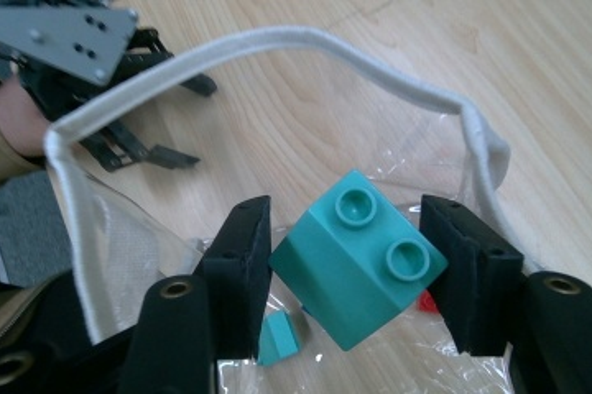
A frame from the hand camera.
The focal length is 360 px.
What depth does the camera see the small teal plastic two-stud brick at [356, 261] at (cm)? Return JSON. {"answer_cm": 7.8}
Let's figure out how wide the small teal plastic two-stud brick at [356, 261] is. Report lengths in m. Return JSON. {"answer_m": 0.032}
